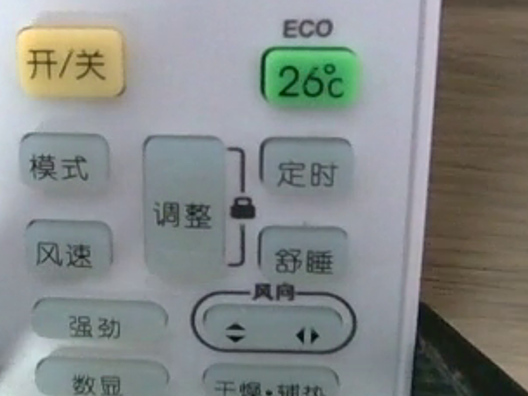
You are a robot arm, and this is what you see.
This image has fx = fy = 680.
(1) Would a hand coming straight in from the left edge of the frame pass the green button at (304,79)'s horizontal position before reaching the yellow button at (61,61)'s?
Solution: no
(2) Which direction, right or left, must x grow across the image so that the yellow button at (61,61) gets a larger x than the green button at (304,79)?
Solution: left
